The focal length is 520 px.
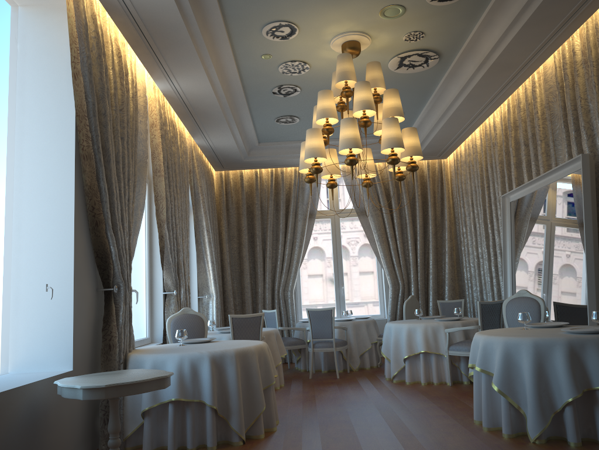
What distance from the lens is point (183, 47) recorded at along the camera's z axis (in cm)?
571

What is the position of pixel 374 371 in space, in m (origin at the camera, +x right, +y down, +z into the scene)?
(1.25, 2.44, 8.65)

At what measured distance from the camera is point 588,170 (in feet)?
18.0

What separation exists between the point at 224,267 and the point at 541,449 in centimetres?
757

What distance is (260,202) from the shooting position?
11.0 m

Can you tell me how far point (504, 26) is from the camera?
19.2ft

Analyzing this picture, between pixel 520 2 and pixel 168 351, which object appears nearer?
pixel 168 351

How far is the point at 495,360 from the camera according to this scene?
4638 mm

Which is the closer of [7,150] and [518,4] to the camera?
[7,150]

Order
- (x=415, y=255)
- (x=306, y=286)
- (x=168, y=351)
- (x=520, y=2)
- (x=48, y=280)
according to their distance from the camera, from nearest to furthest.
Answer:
(x=48, y=280) → (x=168, y=351) → (x=520, y=2) → (x=415, y=255) → (x=306, y=286)

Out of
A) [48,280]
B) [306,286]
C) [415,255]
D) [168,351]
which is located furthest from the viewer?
[306,286]

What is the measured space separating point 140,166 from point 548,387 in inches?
189

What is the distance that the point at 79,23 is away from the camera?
465cm

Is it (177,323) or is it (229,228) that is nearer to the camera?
(177,323)

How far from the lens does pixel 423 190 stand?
11.2m

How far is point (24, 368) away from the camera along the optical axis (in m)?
4.32

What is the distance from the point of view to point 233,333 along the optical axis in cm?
660

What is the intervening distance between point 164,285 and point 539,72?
19.5 ft

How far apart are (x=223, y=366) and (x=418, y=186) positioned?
7.38m

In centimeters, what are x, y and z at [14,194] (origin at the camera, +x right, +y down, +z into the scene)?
(-249, -27, 453)

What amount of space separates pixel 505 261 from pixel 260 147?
5068 millimetres

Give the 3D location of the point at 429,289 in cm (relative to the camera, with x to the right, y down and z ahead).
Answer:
(267, 133, 1065)

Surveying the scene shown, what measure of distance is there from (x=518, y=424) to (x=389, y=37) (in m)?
4.44
